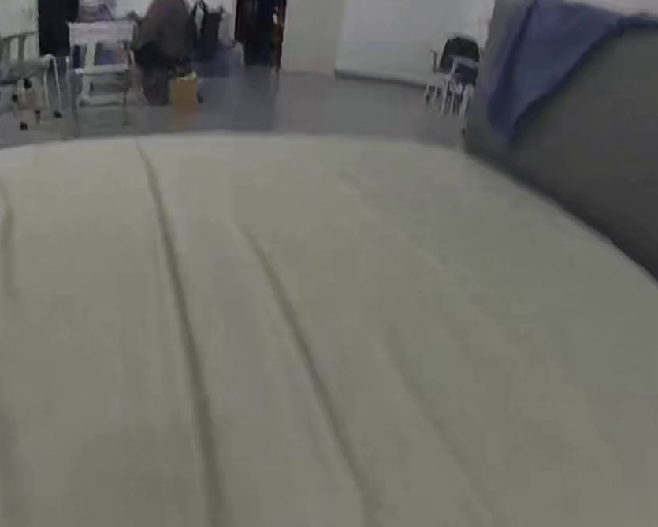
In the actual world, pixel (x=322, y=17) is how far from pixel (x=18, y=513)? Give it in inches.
294.2 inches
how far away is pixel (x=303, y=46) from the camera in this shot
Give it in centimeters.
664.0 centimeters
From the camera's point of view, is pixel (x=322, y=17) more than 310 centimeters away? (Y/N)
Y
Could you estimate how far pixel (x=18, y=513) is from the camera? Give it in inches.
8.6 inches
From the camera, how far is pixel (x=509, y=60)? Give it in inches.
42.2 inches
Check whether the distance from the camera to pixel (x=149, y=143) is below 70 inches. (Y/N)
Y
